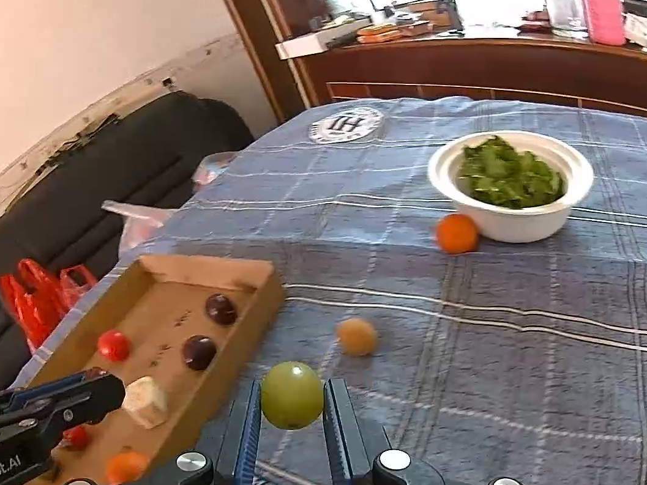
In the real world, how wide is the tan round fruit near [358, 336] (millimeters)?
26mm
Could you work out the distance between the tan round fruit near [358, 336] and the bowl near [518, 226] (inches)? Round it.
6in
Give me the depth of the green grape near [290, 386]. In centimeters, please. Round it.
12cm
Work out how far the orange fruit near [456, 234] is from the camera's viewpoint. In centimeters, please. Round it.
28cm
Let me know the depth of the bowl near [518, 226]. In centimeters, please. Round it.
25cm
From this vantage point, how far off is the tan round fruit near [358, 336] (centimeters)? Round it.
25cm
